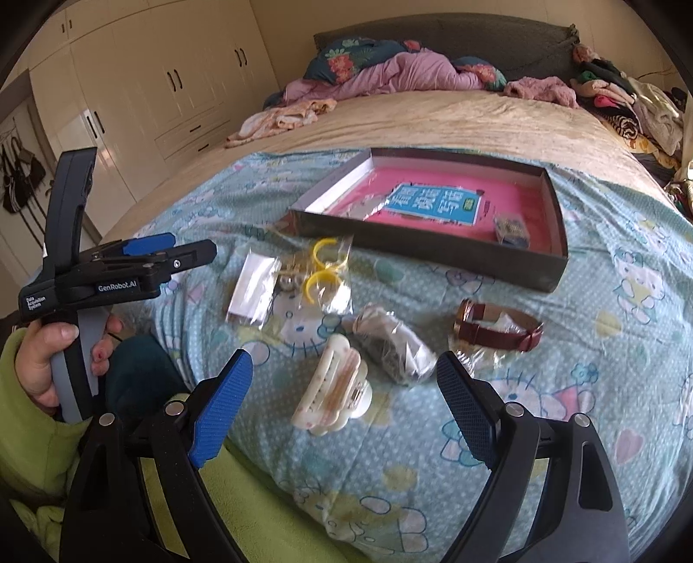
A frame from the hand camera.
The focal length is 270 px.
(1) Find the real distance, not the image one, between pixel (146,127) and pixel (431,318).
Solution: Just about 2.374 metres.
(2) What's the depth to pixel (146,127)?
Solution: Roughly 1.382 metres.
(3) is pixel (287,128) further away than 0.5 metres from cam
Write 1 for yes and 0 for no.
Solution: 1
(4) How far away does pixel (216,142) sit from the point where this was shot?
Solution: 2.011 metres or so.
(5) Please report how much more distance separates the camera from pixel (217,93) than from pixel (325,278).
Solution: Pixel (217,93) is farther by 1.547 metres.
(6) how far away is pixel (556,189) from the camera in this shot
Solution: The camera is 0.297 metres from pixel (556,189).
